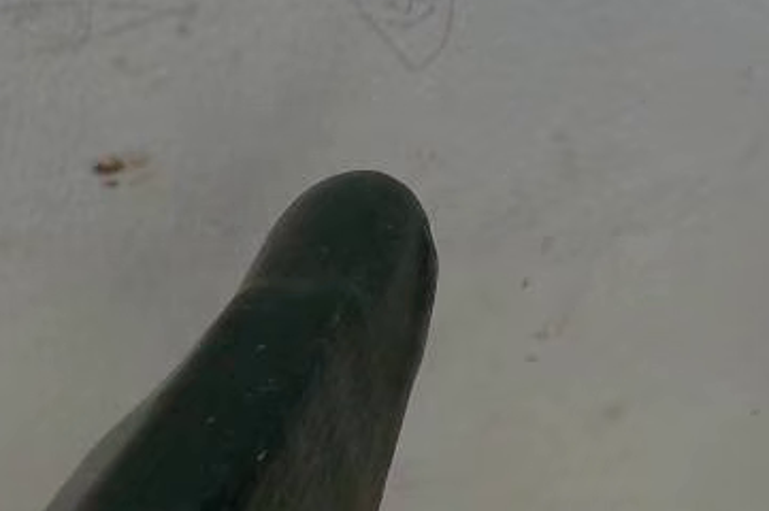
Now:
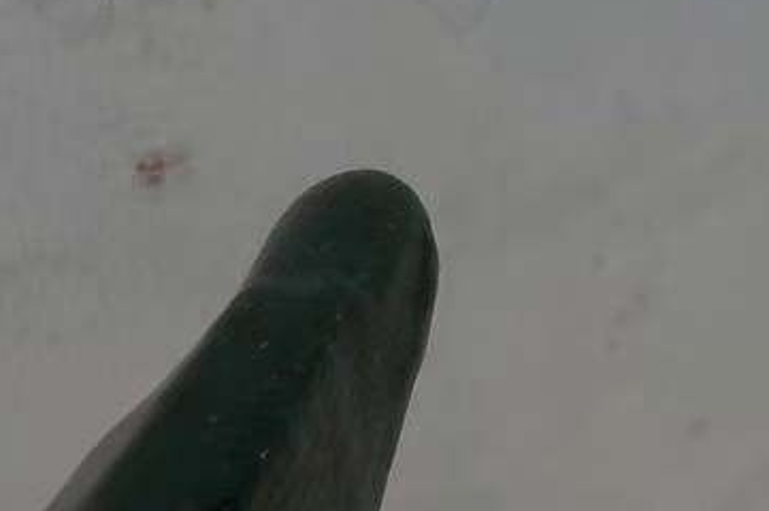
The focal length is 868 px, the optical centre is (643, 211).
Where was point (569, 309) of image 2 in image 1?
[493, 317]
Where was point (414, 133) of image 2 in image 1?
[364, 154]
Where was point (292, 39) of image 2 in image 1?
[259, 65]
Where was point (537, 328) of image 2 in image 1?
[461, 332]
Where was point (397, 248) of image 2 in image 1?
on the gripper
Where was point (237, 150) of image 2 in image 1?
[195, 158]
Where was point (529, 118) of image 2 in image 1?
[472, 148]
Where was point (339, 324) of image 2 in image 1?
on the gripper
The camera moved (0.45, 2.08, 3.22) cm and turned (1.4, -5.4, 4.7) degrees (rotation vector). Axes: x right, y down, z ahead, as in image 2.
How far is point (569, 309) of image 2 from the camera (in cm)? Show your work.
Same point in image 1: (493, 317)
Lens distortion: small
With the camera's turn undone = (493, 317) rotated by (-1.4, 5.4, -4.7) degrees = (586, 346)
Parallax in y = 346 - 309 = 37 px
Pixels from centre = 346 - 211 = 135 px
Depth = (focal length * move down - pixels from centre * move ahead) / parallax = (868 * 2.08 - 135 * 3.22) / 37 = (1805.44 - 434.7) / 37 = 1370.74 / 37 = 37.0 cm
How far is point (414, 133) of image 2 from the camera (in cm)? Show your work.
Same point in image 1: (364, 154)
Lens distortion: small
With the camera's turn undone = (364, 154) rotated by (-1.4, 5.4, -4.7) degrees = (449, 196)
Parallax in y = 196 - 133 = 63 px
Pixels from centre = 196 - 211 = -15 px
Depth = (focal length * move down - pixels from centre * move ahead) / parallax = (868 * 2.08 - (-15) * 3.22) / 63 = (1805.44 - (-48.3)) / 63 = 1853.74 / 63 = 29.4 cm
